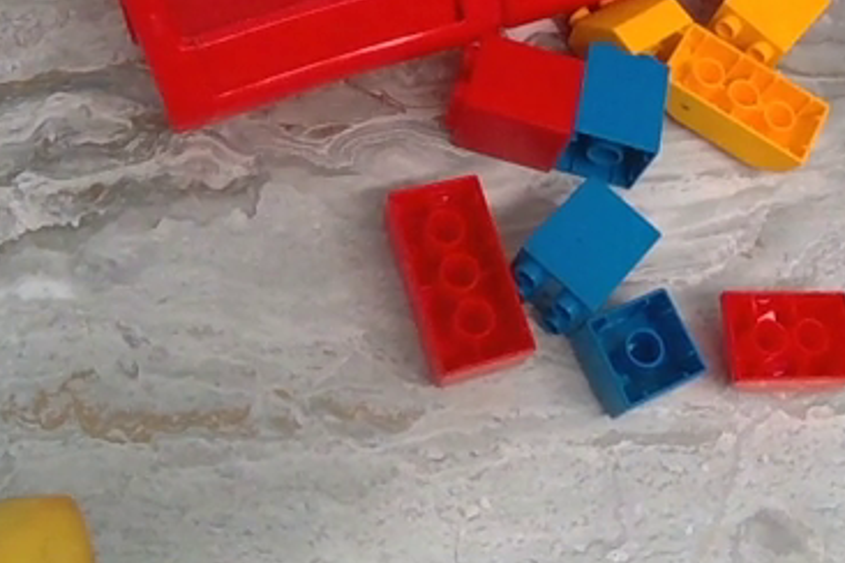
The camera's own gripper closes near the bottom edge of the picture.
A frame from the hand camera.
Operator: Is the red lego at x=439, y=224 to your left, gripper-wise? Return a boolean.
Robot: true
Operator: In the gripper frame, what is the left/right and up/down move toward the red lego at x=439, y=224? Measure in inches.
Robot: 1.3 inches left; 2.6 inches down
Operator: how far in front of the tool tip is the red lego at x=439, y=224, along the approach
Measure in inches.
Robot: 7.9 inches
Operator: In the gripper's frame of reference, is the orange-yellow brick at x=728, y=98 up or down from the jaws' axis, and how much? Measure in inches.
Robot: 1.6 inches down
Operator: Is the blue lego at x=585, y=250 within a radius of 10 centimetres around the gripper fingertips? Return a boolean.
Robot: false
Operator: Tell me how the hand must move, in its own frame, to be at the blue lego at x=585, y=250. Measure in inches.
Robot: 0.6 inches right; 2.8 inches down; 7.6 inches forward
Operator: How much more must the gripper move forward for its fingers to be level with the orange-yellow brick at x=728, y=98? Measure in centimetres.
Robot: 26.5 centimetres
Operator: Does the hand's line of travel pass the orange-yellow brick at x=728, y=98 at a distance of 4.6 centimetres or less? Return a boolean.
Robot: false
